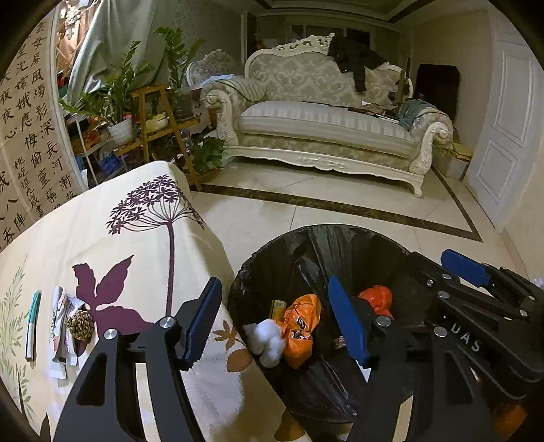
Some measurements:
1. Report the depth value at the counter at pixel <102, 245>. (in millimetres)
180
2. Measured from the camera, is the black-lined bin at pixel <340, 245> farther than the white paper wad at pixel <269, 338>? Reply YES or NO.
YES.
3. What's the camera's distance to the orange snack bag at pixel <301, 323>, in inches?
9.1
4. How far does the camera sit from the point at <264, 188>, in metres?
1.372
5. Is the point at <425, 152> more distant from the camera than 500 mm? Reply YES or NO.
YES.
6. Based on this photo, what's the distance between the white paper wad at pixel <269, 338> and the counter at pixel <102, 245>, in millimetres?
217
